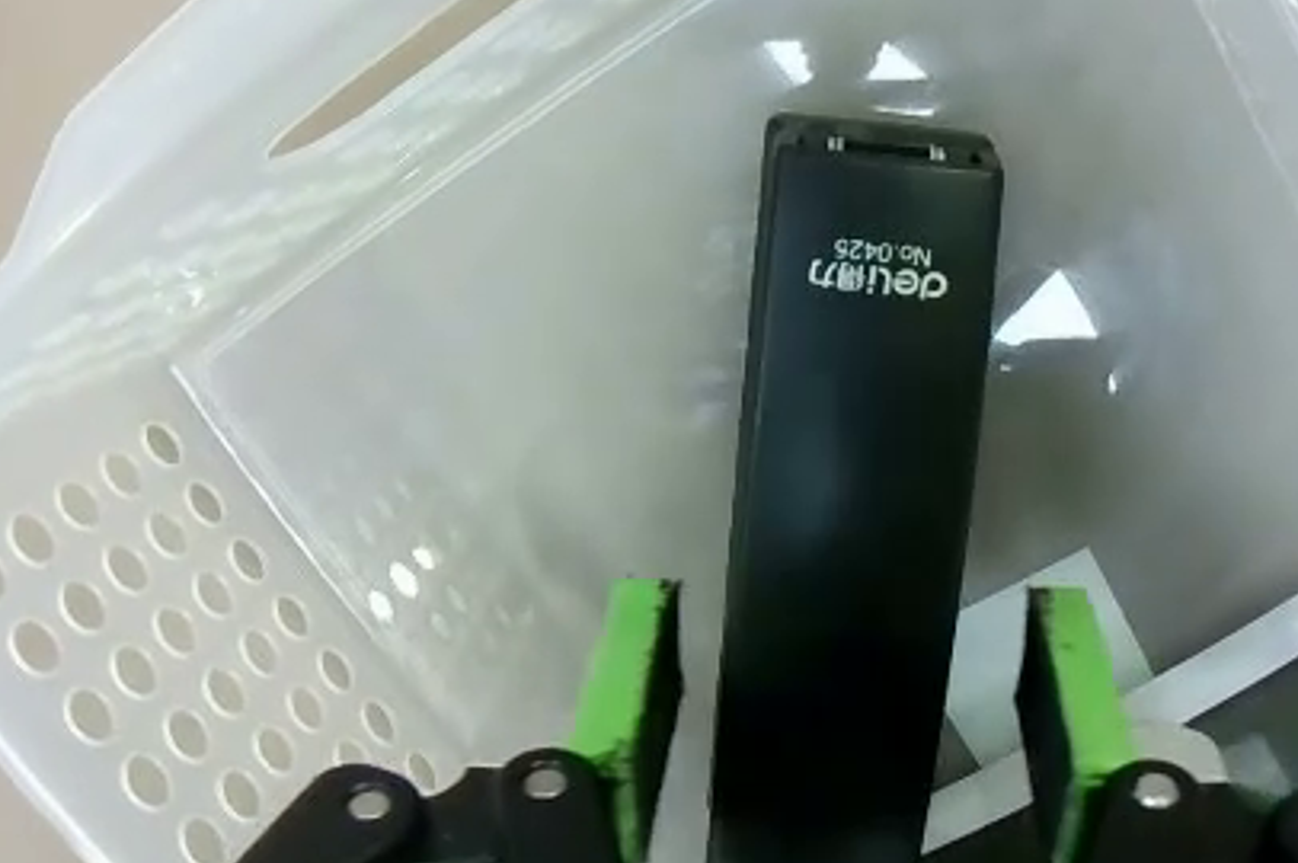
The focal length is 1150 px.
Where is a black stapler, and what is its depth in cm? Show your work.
Position in the image: (842, 525)
Endpoints: (731, 546), (964, 566)
Apparent span = √((964 - 731)² + (566 - 546)²) = 234 px
Real span ≈ 3.0 cm
Distance from the camera = focal length × real span / apparent span = 1150 × 3.0 / 234 = 14.7 cm
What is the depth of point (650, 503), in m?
0.186
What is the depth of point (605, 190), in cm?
17.4
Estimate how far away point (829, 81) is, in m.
0.168
